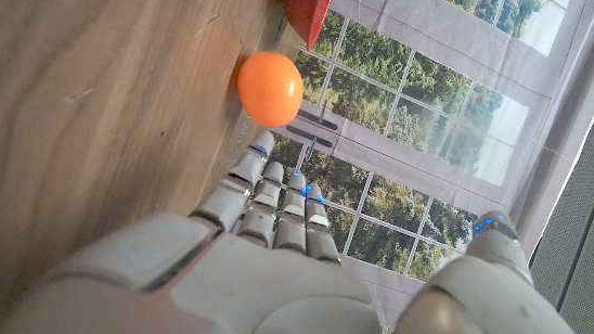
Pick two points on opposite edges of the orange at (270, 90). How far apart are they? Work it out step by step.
Real span ≈ 6.9 cm
Endpoints: (239, 90), (302, 90)
Span in the image = 302 − 239 = 63 px
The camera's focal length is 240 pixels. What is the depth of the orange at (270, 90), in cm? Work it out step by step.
Distance from the camera = focal length × real span / span in the image = 240 × 6.9 / 63 = 26.3 cm
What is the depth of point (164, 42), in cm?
14.1
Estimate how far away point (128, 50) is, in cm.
11.9
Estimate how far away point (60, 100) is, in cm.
9.6
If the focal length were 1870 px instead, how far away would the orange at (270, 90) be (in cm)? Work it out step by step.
Distance from the camera = focal length × real span / span in the image = 1870 × 6.9 / 63 = 204.8 cm
